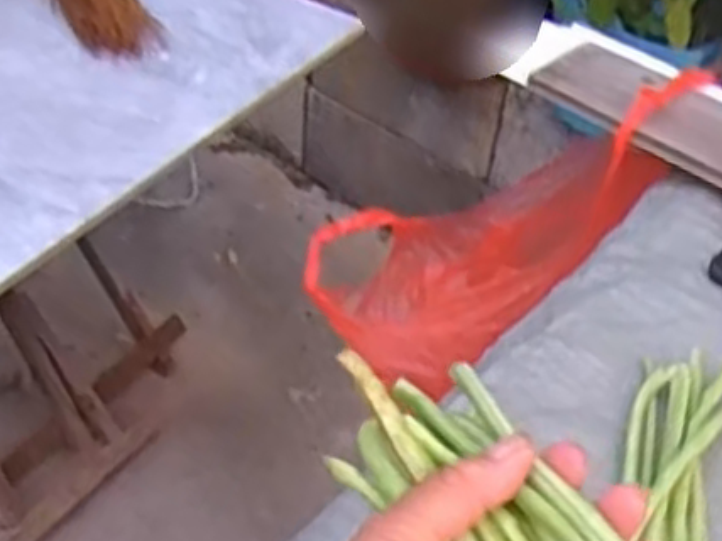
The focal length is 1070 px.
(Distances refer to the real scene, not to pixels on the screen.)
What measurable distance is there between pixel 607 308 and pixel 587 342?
0.034m

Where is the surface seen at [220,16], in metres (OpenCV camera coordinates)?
(-0.169, -0.302, 1.318)

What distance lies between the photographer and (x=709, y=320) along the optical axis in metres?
0.647

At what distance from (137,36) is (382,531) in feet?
3.312

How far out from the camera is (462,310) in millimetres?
880

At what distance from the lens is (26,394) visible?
1.546m

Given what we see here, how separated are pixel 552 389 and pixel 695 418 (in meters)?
0.077

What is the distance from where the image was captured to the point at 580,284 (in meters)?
0.670

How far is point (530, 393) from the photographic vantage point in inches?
23.34

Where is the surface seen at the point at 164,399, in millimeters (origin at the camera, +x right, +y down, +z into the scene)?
(-284, 188, 1530)

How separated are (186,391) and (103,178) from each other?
0.549 meters

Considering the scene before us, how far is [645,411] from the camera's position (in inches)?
22.81

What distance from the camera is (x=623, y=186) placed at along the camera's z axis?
821mm

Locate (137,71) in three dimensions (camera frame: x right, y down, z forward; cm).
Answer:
(-24.8, -21.8, 120.8)

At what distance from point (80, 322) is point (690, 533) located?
1.245 metres

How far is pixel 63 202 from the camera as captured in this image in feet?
3.409

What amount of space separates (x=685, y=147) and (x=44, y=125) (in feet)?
2.231

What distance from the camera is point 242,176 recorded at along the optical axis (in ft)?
6.405
